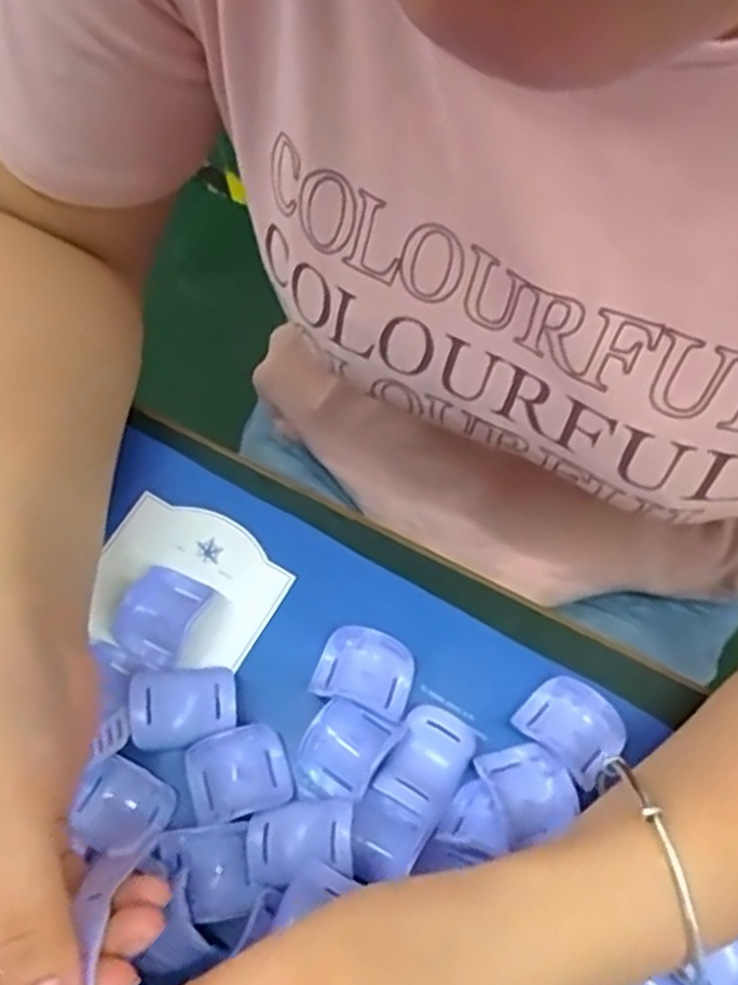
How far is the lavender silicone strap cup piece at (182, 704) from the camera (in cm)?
31.2
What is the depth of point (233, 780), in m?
0.297
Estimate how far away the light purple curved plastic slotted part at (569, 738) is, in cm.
31.2
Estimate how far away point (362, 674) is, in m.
0.317
